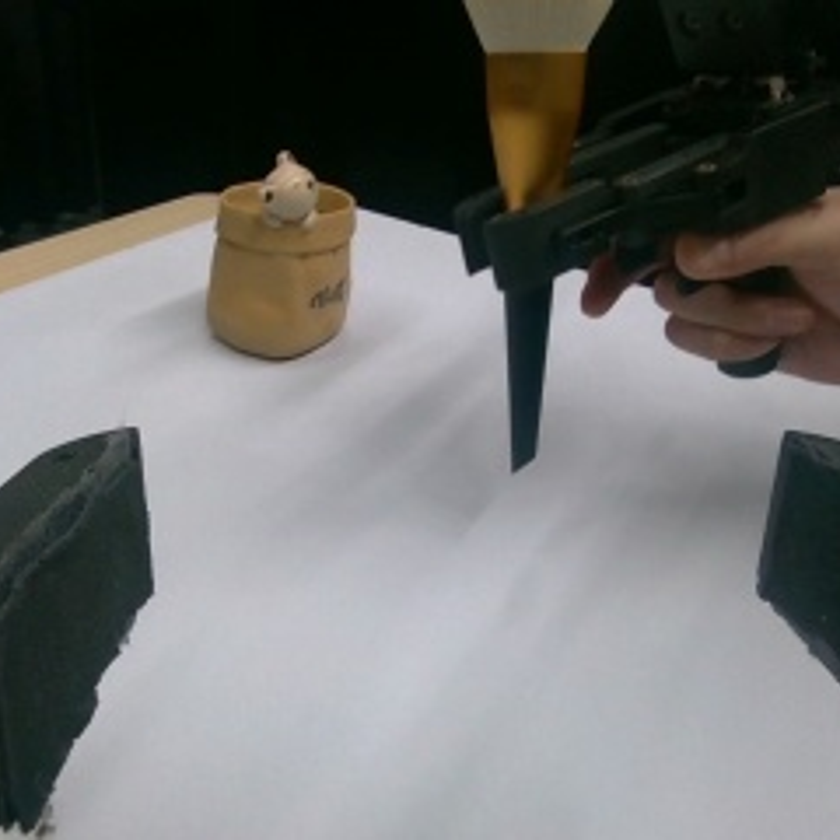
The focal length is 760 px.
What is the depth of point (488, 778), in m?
0.22
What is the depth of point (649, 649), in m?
0.27
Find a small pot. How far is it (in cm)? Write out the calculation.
Pixel: (281, 271)
Opposite edges: (270, 359), (295, 161)
Span in pixels = sqrt((295 - 270)**2 + (359 - 161)**2) = 200 px
Physical span ~ 10.3 cm
Distance from the camera = focal length * physical span / span in pixels = 760 * 10.3 / 200 = 39.1 cm
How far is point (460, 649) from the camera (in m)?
0.26
